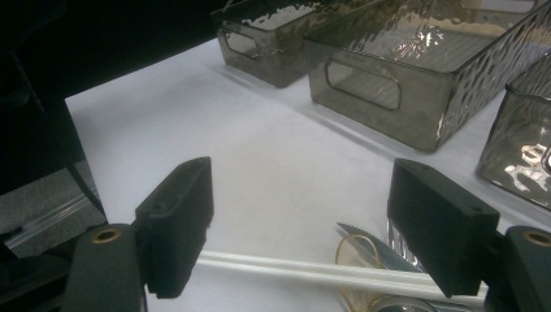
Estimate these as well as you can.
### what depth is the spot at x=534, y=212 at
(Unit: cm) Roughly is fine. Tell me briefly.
The spot at x=534, y=212 is at a depth of 19 cm.

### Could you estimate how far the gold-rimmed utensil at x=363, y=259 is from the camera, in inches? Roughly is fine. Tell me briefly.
The estimated depth of the gold-rimmed utensil at x=363, y=259 from the camera is 7 in.

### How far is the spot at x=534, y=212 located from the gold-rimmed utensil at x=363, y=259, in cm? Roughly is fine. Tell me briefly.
The distance separating the spot at x=534, y=212 and the gold-rimmed utensil at x=363, y=259 is roughly 12 cm.

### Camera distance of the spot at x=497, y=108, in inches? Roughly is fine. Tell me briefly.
The camera is separated from the spot at x=497, y=108 by 11 in.

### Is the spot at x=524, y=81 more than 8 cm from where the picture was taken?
yes

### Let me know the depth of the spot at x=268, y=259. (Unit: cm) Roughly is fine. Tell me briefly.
The estimated depth of the spot at x=268, y=259 from the camera is 19 cm.

